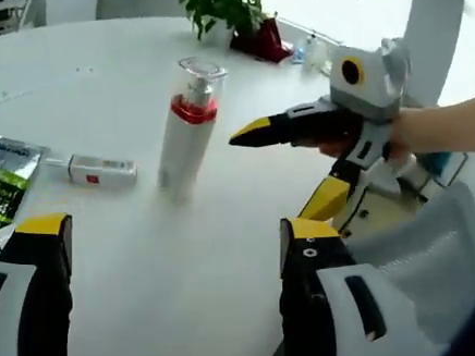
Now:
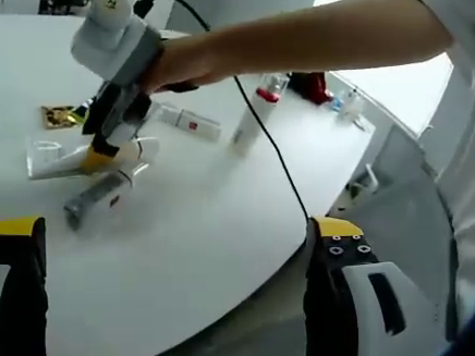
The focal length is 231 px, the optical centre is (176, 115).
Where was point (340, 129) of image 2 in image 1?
[308, 84]
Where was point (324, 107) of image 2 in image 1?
[284, 63]
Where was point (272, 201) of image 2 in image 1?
[241, 273]
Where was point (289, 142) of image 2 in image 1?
hidden
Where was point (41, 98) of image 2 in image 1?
out of view
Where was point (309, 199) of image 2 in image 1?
hidden
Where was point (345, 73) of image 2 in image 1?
[296, 19]
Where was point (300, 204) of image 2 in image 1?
hidden
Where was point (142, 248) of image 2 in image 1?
out of view
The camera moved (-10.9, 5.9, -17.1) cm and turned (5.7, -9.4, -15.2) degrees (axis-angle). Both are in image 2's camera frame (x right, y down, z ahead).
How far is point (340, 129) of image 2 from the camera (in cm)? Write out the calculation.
Same point in image 1: (308, 84)
Lens distortion: too large to triangulate
Depth: about 84.8 cm
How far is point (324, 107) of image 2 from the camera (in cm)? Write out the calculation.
Same point in image 1: (284, 63)
Lens distortion: too large to triangulate
Depth: about 106.7 cm
